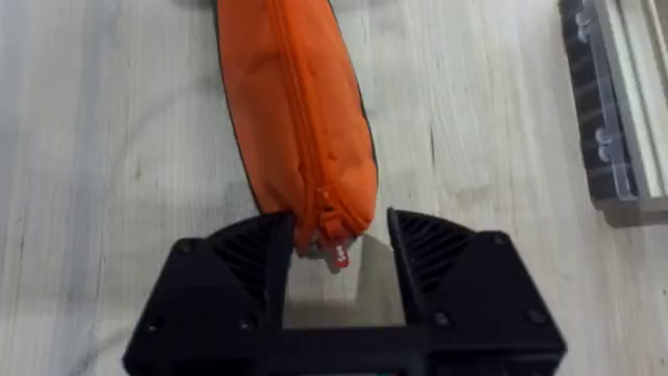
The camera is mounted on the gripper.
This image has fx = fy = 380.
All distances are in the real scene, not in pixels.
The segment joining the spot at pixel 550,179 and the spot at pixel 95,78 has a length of 35.2 cm.
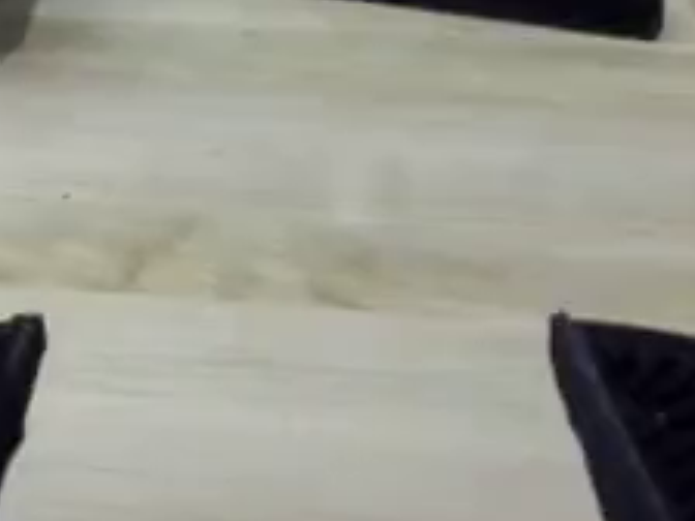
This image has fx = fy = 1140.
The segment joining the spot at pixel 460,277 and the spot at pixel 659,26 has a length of 20.3 cm.
